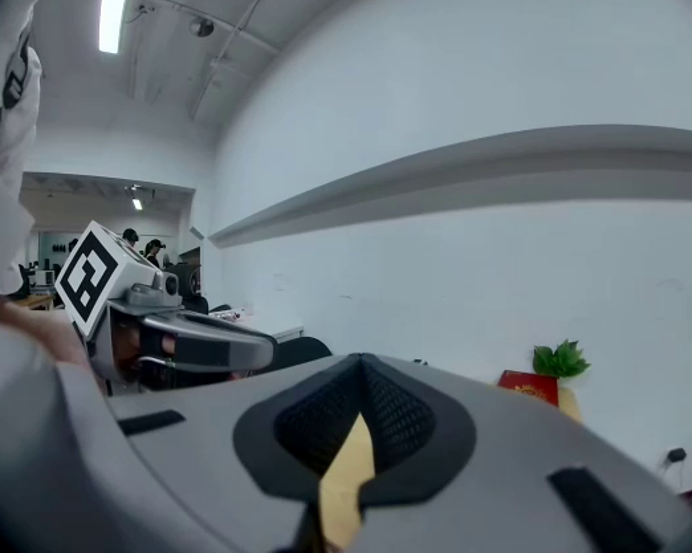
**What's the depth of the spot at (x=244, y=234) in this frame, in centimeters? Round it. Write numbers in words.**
One hundred eighty-five centimetres.

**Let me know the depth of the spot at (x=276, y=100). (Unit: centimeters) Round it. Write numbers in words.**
One hundred seventeen centimetres.

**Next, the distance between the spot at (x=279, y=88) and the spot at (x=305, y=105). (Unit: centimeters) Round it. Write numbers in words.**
Sixty-two centimetres.

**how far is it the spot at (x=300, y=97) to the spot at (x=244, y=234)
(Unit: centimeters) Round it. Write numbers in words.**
One hundred thirty-three centimetres.

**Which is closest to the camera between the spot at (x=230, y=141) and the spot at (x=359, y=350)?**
The spot at (x=359, y=350).

